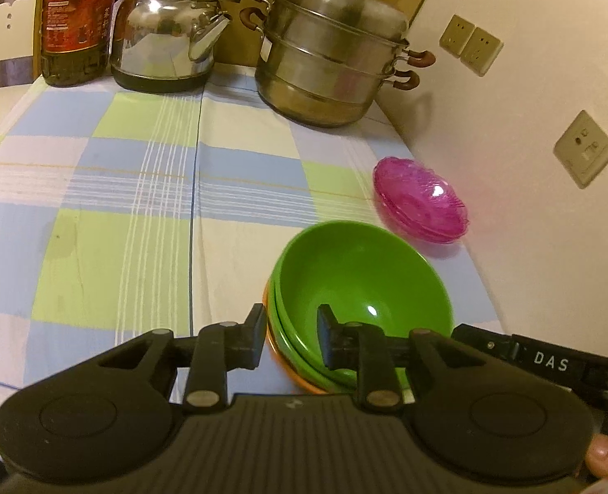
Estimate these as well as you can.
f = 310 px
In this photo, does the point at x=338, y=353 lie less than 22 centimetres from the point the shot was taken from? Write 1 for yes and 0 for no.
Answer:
1
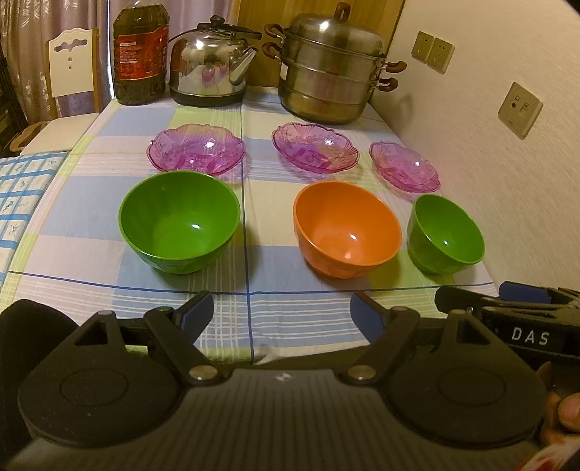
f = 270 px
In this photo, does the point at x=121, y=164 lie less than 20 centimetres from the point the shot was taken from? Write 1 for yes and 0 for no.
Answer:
0
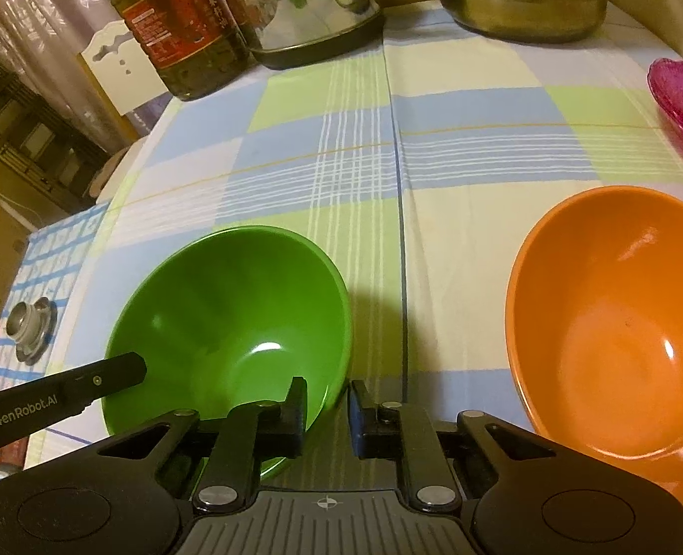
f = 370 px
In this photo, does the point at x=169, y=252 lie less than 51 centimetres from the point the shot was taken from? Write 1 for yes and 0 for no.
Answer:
1
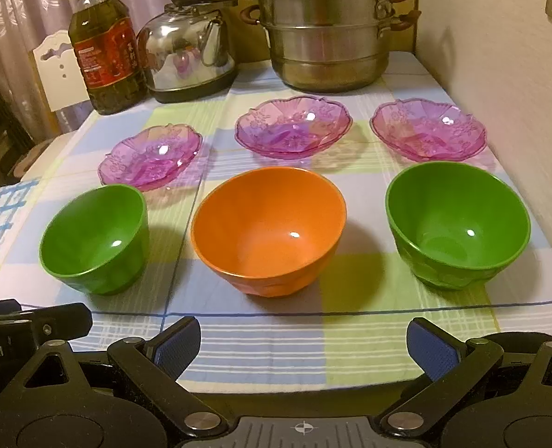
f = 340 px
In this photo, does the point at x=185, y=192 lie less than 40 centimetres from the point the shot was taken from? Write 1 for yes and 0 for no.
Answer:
0
